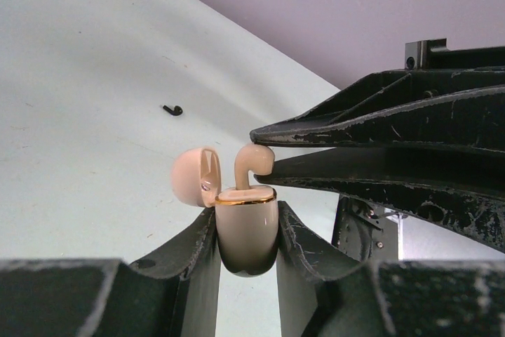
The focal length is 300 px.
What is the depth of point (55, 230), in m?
0.325
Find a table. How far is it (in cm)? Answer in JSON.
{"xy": [59, 140], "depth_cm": 38.2}
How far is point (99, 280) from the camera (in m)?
0.035
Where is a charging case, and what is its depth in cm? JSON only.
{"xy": [246, 235], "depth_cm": 10.1}
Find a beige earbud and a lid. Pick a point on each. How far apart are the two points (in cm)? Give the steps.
Beige earbud: at (249, 168), depth ≈ 13.9 cm
Lid: at (192, 175), depth ≈ 10.2 cm
Offset across the image ≈ 1.9 cm
Depth offset = 13.9 − 10.2 = 3.7 cm
Distance = √(offset across the image² + depth offset²) = √(1.9² + 3.7²) = 4.2 cm
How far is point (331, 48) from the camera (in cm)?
73.8
